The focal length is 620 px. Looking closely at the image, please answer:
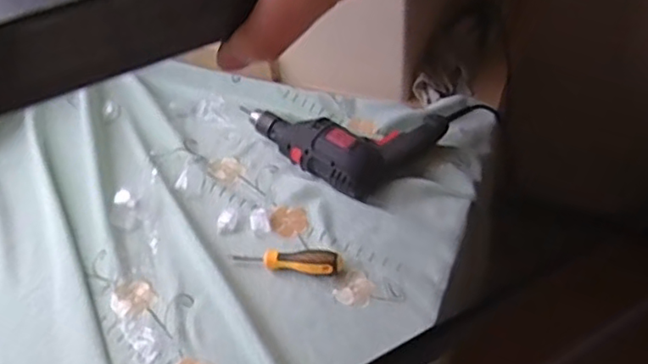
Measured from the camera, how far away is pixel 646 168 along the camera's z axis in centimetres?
138.8

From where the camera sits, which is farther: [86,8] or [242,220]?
[242,220]

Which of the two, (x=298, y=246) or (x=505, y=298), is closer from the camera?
(x=298, y=246)

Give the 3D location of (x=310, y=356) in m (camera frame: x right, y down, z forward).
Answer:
(-0.016, 0.210, 0.741)

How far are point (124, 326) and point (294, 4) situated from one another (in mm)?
671

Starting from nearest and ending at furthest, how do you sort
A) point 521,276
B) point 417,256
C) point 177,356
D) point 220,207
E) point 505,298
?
point 177,356
point 417,256
point 220,207
point 505,298
point 521,276

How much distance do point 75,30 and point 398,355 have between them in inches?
16.03

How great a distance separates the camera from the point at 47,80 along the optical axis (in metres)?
0.228

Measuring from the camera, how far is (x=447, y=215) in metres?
0.912

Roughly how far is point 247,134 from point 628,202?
101.7 cm

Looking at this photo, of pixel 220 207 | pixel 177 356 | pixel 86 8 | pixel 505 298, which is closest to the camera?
pixel 86 8

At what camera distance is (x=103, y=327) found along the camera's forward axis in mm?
807

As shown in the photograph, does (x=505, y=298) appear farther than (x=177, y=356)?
Yes

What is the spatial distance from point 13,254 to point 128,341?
0.834 ft

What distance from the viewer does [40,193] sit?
0.960 meters

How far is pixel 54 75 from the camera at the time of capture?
0.228 m

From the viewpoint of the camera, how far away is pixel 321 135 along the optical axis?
36.95 inches

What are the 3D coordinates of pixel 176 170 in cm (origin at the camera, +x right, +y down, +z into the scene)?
(-23.3, -1.7, 97.7)

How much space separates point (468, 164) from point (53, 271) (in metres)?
0.636

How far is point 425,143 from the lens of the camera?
36.63 inches

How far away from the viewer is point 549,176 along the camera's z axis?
4.941 feet

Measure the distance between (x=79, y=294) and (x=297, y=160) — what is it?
36.3 cm

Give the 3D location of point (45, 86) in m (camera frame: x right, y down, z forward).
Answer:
(-0.103, -0.035, 0.229)
